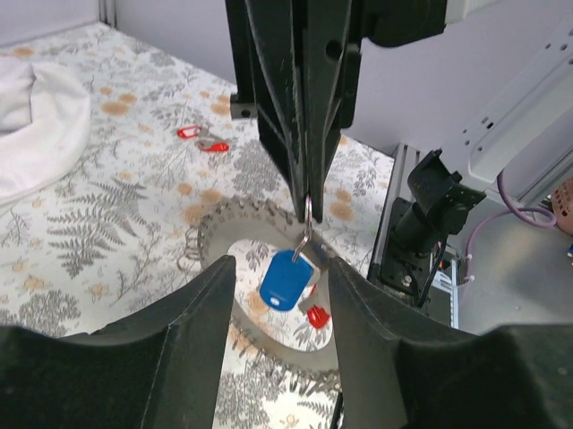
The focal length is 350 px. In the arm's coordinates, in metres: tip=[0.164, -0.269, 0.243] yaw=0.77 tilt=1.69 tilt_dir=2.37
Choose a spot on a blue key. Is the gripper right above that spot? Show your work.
Blue key: at (287, 277)
Going straight down, the gripper lands at: (208, 425)
Offset right in the image ≈ 0.012 m
Offset up in the image ≈ 0.016 m
Image right, in the arm's axes = (cos(yaw), sin(yaw)) = (cos(0.77), sin(0.77)) = (0.718, 0.696)
Image up, in the arm's axes = (-sin(yaw), cos(yaw)) = (-0.696, 0.718)
Move = offset right × image right + offset up × image up = 0.012 × (0.718, 0.696) + 0.016 × (-0.696, 0.718) = (-0.003, 0.020) m
New position = tip + move = (0.164, -0.269) + (-0.003, 0.020) = (0.161, -0.249) m
Distance to move = √((-0.003)² + 0.020²) = 0.02022 m
Lined up (within 0.02 m)? 0.02022 ≥ 0.02, so no
